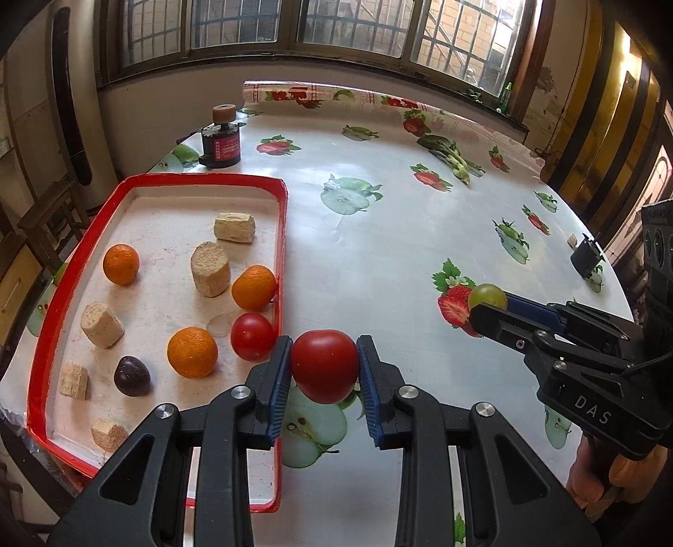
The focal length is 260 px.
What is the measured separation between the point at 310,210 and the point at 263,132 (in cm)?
27.0

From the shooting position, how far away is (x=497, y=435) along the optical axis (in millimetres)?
50

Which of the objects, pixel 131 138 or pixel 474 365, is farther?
pixel 131 138

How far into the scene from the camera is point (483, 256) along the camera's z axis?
28.6 centimetres

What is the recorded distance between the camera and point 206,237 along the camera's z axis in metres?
0.236

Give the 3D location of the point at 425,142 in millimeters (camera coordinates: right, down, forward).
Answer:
(230, -303, 499)

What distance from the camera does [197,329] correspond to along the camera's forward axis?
0.502ft

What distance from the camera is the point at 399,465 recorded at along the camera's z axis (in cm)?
13.7

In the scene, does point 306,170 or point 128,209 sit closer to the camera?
point 128,209

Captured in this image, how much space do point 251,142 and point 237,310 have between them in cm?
33.9

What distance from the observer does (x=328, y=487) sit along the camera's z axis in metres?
0.125

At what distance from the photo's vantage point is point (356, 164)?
1.262 feet

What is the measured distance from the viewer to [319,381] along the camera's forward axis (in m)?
0.100

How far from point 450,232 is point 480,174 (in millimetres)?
305

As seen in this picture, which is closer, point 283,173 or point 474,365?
point 474,365

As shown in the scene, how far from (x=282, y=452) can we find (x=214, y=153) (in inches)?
14.31

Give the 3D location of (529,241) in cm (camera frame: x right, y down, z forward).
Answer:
(35.4, -5.9, 33.8)

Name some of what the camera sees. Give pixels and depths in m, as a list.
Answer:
- dark plum (133, 375): 0.125 m
- red tomato (324, 365): 0.100 m
- leafy green vegetable (450, 156): 0.453 m
